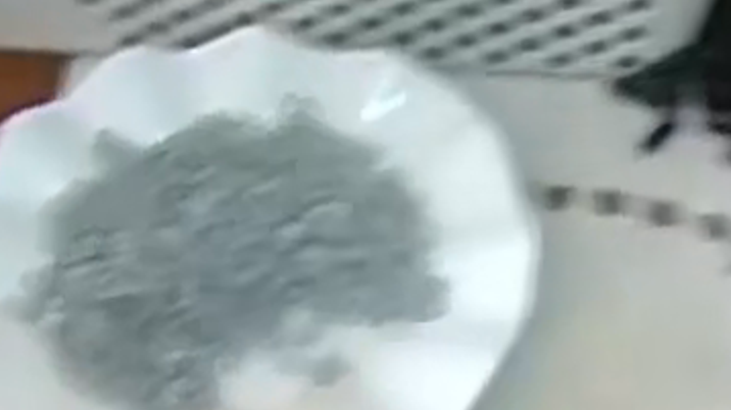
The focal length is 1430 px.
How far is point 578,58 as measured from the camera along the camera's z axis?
51.9cm

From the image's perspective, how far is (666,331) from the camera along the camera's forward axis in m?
0.464

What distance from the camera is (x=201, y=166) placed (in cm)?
47.6

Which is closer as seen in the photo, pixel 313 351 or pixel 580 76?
pixel 313 351

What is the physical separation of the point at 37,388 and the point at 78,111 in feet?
0.382

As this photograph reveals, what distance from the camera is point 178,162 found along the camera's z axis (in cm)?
47.7

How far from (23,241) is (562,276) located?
17.9cm

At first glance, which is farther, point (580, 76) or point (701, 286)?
point (580, 76)

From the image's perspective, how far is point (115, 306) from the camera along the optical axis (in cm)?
44.3

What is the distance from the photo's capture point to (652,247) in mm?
486

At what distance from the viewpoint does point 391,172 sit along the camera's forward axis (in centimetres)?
48.2

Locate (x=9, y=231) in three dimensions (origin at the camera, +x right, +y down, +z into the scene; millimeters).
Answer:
(-119, 9, 471)

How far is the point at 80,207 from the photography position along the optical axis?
0.472 m

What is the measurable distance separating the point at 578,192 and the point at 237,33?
133 millimetres

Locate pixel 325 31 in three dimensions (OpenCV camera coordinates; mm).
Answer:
(-14, -62, 514)

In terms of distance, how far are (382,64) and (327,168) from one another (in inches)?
1.97

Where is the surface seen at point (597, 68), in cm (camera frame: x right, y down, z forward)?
(8.1, -4.8, 52.0)

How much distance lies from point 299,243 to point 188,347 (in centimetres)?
5.0

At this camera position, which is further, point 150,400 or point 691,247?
point 691,247

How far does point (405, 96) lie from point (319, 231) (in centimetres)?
6.5

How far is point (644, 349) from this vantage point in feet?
1.508
